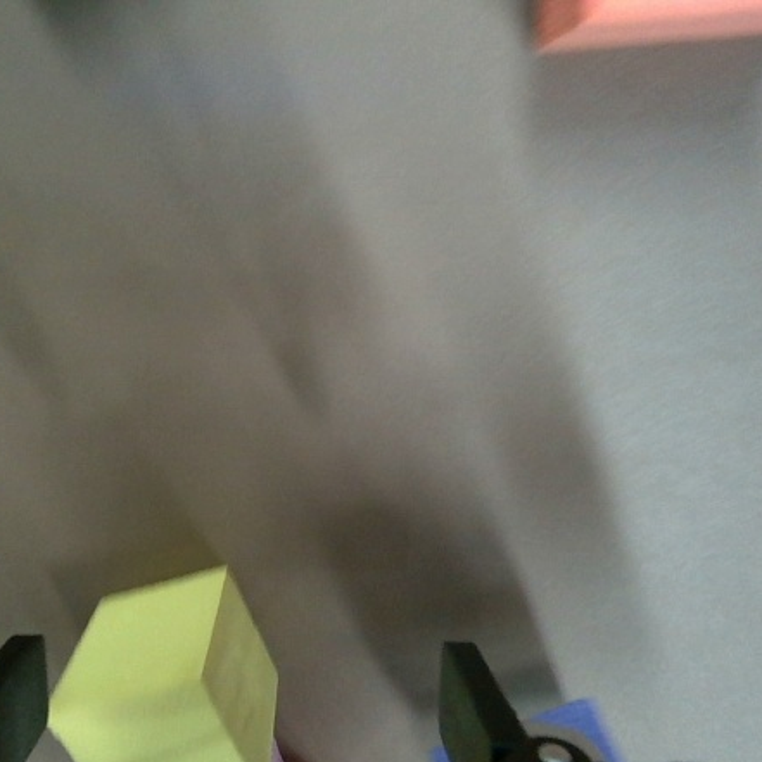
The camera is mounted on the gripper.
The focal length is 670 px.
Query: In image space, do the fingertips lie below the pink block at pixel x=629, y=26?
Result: Yes.
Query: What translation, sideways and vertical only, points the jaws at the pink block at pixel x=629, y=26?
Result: Roughly 0.092 metres to the right and 0.156 metres up.
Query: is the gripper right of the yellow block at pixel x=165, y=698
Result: Yes
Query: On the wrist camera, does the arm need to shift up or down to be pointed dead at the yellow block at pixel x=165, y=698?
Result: That's a move down.
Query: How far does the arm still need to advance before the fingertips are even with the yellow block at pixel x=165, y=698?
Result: 0.050 metres along the approach axis.
